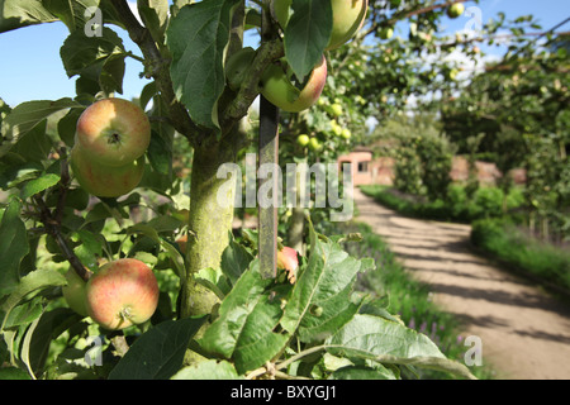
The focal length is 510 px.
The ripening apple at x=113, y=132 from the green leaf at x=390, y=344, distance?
My estimate is 12.2 inches.
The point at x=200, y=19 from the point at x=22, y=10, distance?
My estimate is 8.8 inches.
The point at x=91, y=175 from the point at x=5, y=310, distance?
My estimate is 6.0 inches.
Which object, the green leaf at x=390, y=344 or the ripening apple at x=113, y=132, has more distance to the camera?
It's the ripening apple.
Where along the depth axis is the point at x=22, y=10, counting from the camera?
It's about 20.5 inches away.
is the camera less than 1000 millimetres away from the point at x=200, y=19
yes
